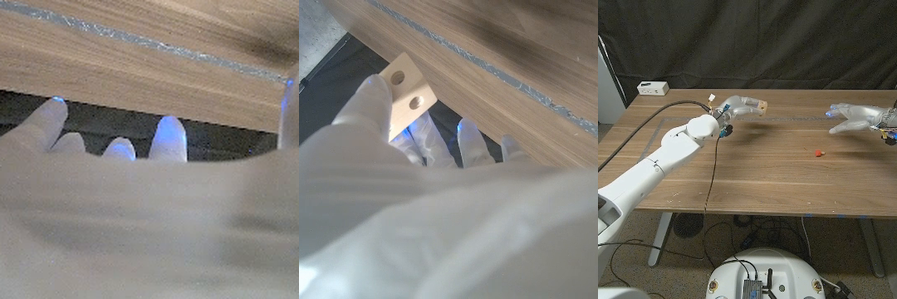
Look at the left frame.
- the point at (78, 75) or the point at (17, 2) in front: the point at (17, 2)
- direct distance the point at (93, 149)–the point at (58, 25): 30.9 cm
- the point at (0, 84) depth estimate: 52.1 cm
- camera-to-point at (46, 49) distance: 41.1 cm
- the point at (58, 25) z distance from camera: 35.6 cm
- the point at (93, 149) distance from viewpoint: 63.7 cm
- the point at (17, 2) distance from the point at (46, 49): 10.3 cm
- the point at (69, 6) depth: 32.2 cm
